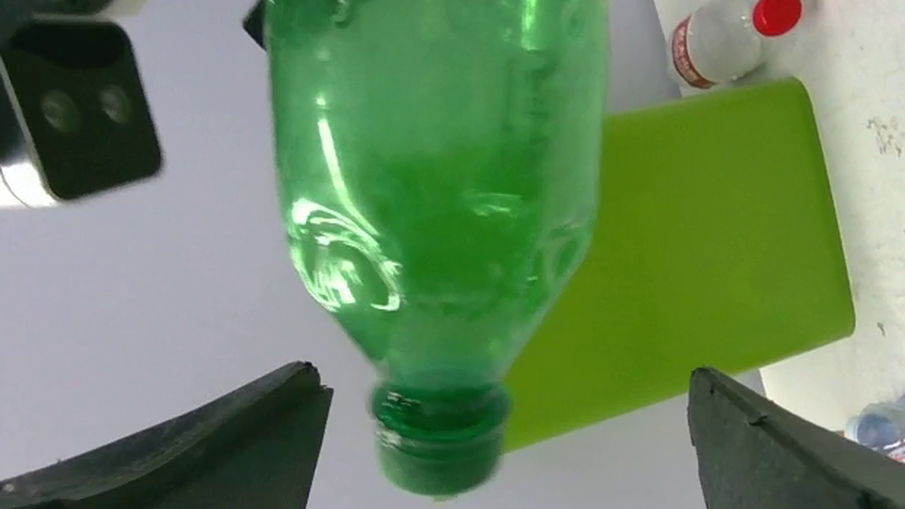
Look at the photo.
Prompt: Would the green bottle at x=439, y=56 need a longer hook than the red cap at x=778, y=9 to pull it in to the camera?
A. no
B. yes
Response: A. no

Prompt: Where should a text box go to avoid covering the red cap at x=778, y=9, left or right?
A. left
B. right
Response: A. left

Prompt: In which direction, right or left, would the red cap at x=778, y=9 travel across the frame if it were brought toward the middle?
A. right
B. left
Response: B. left

